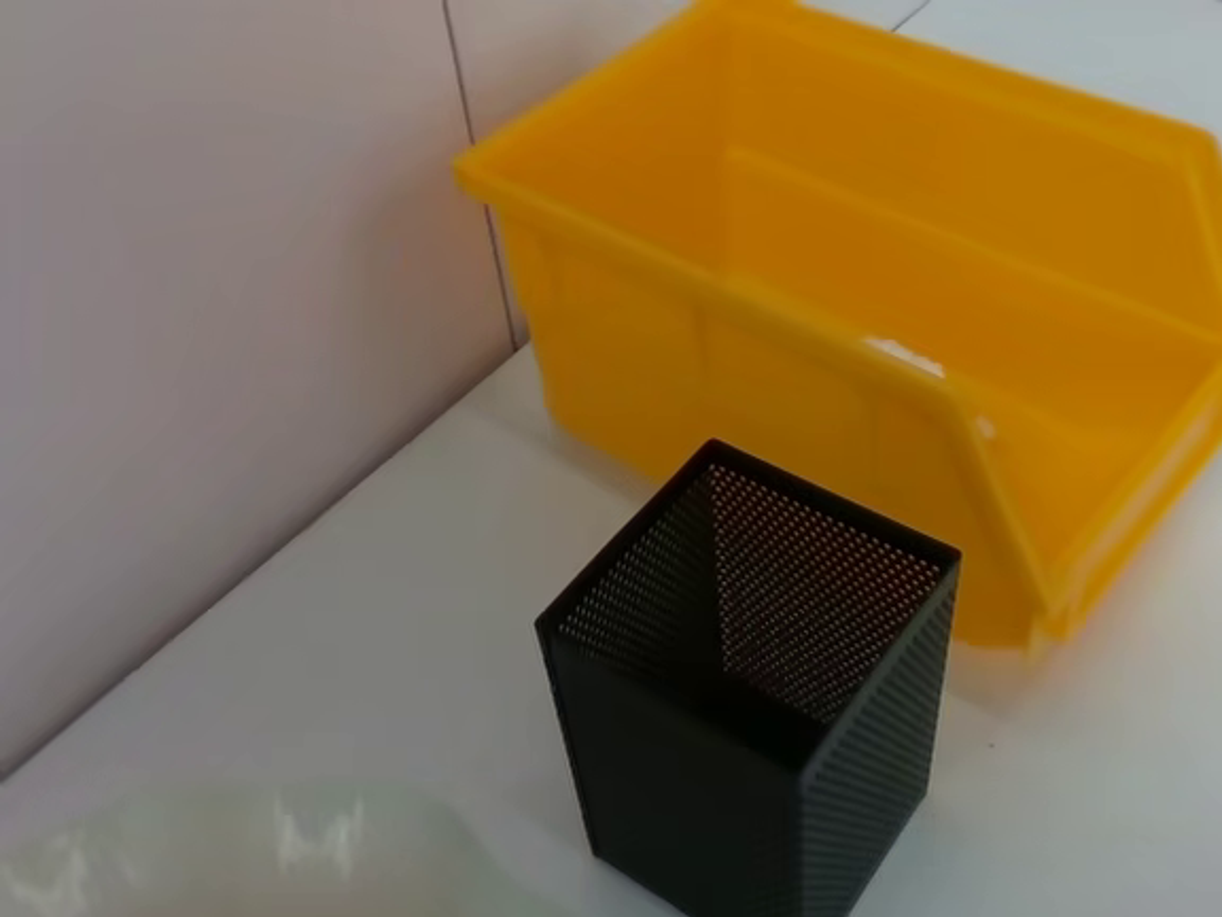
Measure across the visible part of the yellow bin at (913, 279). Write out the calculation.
Physical size ≈ 24.4 cm
Edge pixels: (543, 104), (1214, 455)
Apparent size = √((1214 - 543)² + (455 - 104)²) = 757 px
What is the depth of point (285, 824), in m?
0.349
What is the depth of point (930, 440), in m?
0.338
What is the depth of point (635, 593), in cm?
32.6
